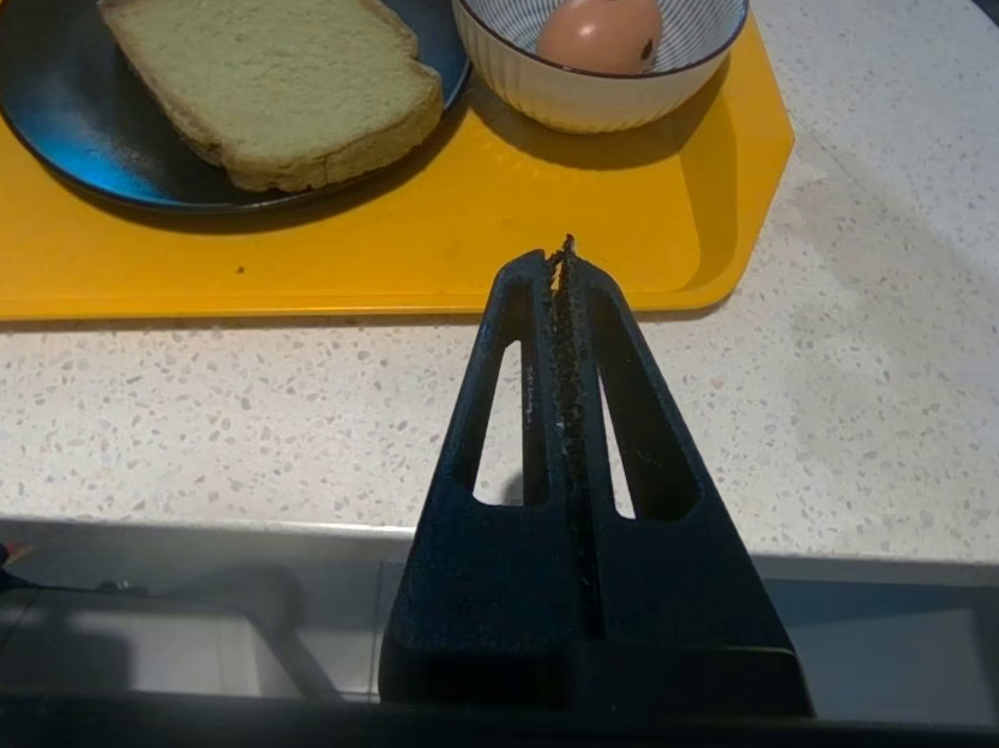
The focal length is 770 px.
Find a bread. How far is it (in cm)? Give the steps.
Pixel: (268, 48)
Endpoints: (174, 125), (381, 1)
Size in the image = √((381 - 174)² + (125 - 1)²) = 241 px
True size ≈ 10.1 cm
Depth = focal length · true size / size in the image = 770 · 10.1 / 241 = 32.3 cm
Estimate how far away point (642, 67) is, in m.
0.322
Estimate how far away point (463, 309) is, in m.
0.283
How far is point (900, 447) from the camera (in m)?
0.280
